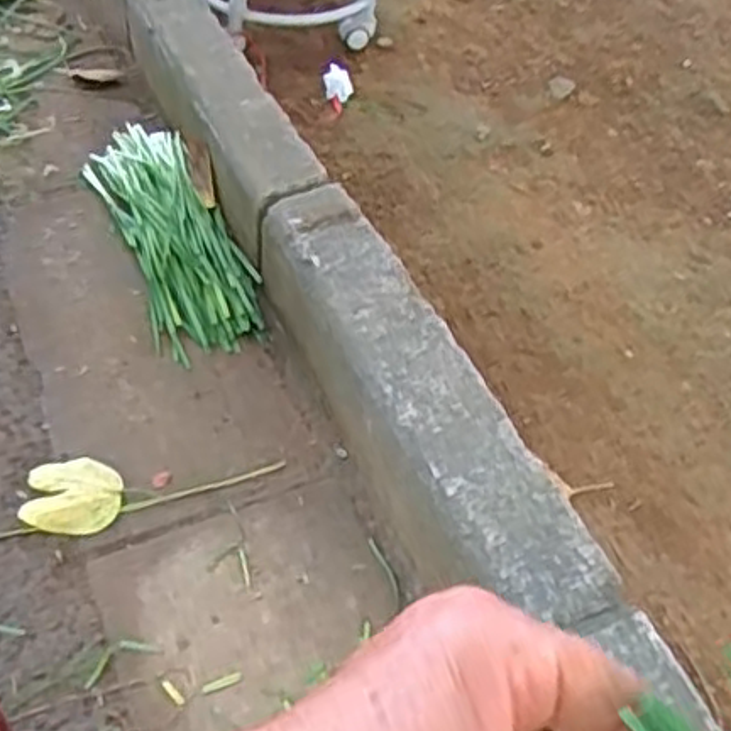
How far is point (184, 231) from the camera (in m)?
1.08
